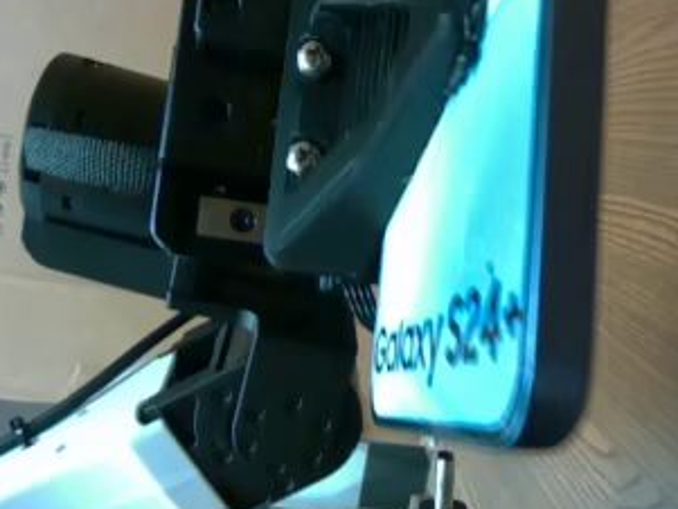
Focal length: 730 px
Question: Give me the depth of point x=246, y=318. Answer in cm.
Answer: 26.3 cm

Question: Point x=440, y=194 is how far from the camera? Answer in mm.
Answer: 108 mm

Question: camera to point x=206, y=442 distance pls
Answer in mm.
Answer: 271 mm

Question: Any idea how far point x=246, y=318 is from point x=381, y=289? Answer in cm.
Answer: 12.7 cm

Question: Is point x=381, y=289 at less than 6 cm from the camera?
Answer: No

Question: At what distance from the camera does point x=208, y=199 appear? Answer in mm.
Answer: 182 mm

